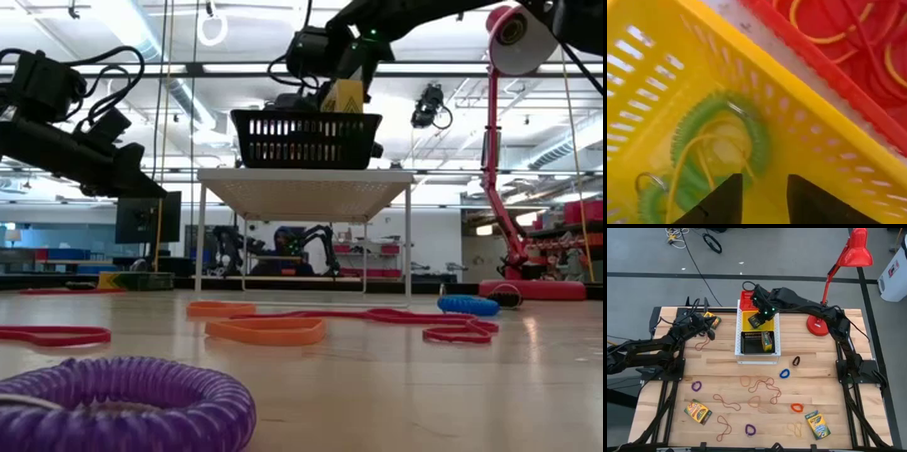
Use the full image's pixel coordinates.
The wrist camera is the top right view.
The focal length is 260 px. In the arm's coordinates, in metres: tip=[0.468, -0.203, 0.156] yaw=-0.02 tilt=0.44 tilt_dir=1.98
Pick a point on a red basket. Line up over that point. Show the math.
Red basket: pixel (906, 82)
Going straight down, the gripper lands at: (773, 179)
Error right in the picture ≈ 0.063 m
Error up in the picture ≈ 0.046 m
Picture right, in the arm's axes = (cos(yaw), sin(yaw)) = (cos(-0.02), sin(-0.02)) = (1.000, -0.020)
Picture up, in the arm's axes = (-sin(yaw), cos(yaw)) = (0.020, 1.000)
Move = error right × picture right + error up × picture up = 0.063 × (1.000, -0.020) + 0.046 × (0.020, 1.000) = (0.064, 0.045) m
Goal = tip + move = (0.468, -0.203) + (0.064, 0.045) = (0.532, -0.158) m
Distance to move = √(0.064² + 0.045²) = 0.078 m
Already lined up (within 0.02 m)? 0.078 ≥ 0.02, so no
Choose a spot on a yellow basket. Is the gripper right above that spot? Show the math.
Yellow basket: pixel (612, 90)
Going straight down, the gripper lands at: (773, 179)
Error right in the picture ≈ -0.071 m
Error up in the picture ≈ 0.041 m
Picture right, in the arm's axes = (cos(yaw), sin(yaw)) = (cos(-0.02), sin(-0.02)) = (1.000, -0.020)
Picture up, in the arm's axes = (-sin(yaw), cos(yaw)) = (0.020, 1.000)
Move = error right × picture right + error up × picture up = -0.071 × (1.000, -0.020) + 0.041 × (0.020, 1.000) = (-0.070, 0.042) m
Goal = tip + move = (0.468, -0.203) + (-0.070, 0.042) = (0.398, -0.161) m
Distance to move = √((-0.070)² + 0.042²) = 0.082 m
Lined up (within 0.02 m)? 0.082 ≥ 0.02, so no
